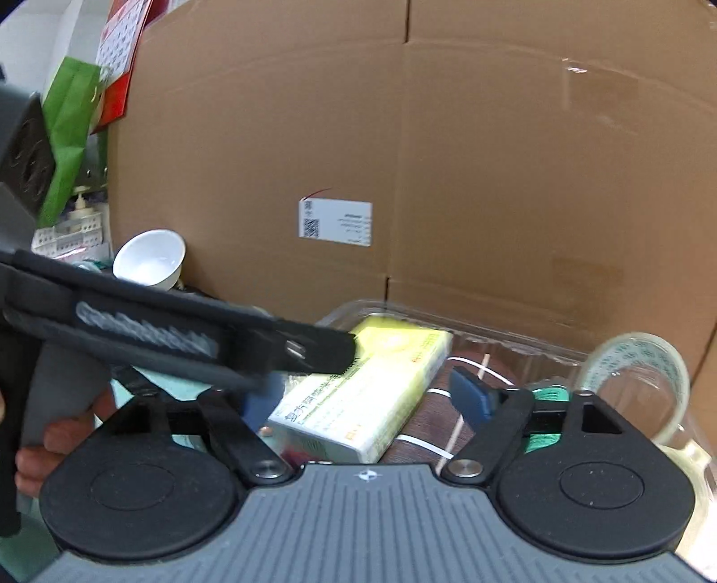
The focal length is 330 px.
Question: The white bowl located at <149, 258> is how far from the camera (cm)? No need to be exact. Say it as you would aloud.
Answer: forty-one centimetres

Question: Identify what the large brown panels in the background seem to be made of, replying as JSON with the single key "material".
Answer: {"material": "cardboard"}

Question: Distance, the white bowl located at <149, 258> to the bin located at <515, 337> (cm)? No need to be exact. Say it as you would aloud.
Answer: forty-eight centimetres

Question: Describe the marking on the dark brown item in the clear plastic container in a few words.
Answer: white and pale lines

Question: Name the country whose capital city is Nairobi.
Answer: Kenya

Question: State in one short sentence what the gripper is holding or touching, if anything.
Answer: The gripper does not appear to be holding anything.

